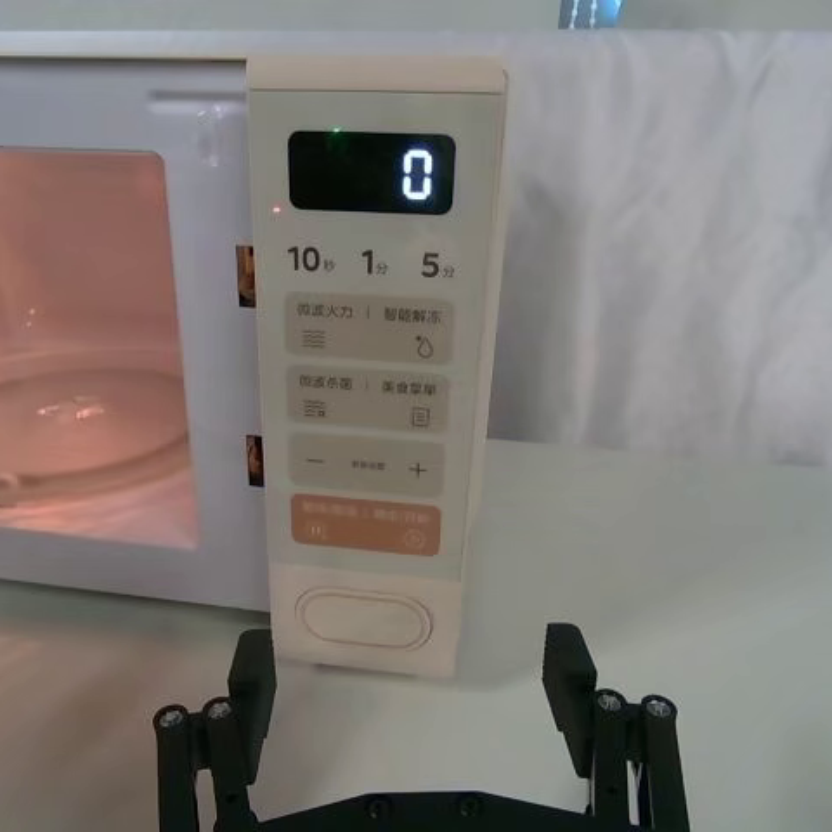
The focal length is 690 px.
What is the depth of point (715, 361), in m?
0.582
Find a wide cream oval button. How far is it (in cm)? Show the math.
Pixel: (345, 616)
Edges: (296, 610), (430, 627)
Size in the image = sqrt((430 - 296)^2 + (627 - 610)^2) = 135 px
Physical size: about 5.7 cm
Depth = focal length * physical size / size in the image = 690 * 5.7 / 135 = 29.1 cm
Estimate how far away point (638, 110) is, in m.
0.523
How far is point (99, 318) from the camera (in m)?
0.569
